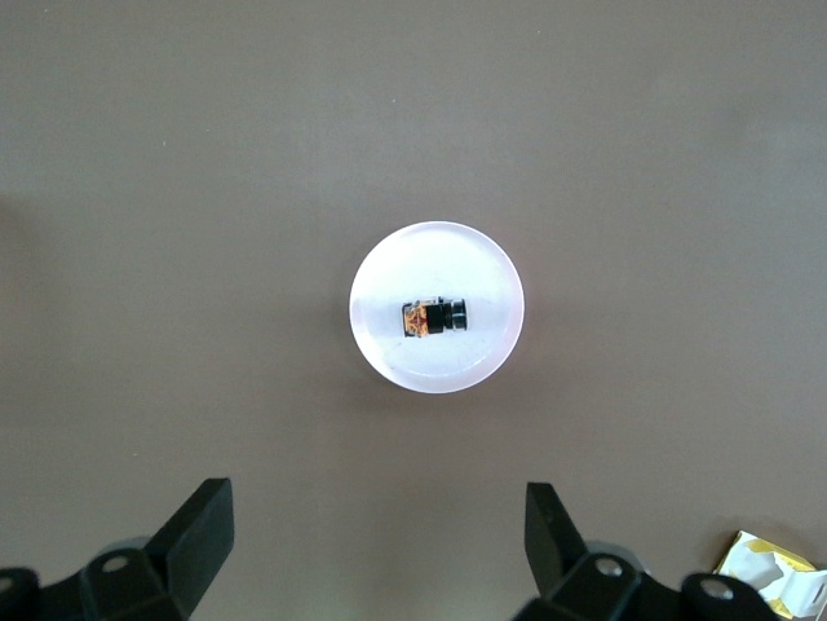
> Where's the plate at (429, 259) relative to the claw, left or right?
right
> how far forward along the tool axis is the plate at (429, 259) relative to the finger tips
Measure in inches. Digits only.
15
